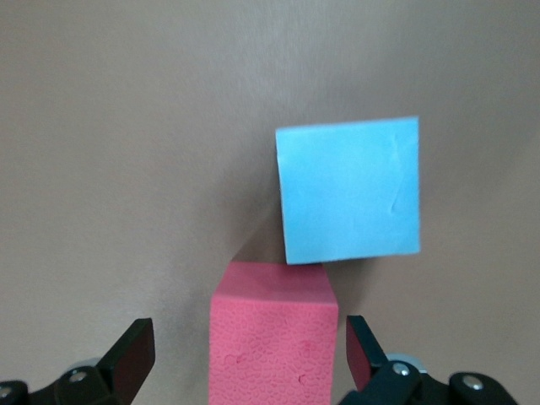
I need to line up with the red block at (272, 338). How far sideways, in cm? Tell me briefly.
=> Roughly 1.1 centimetres right.
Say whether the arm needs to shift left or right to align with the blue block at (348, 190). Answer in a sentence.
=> That's right.
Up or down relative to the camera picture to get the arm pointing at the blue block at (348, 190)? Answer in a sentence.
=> That's a move up.
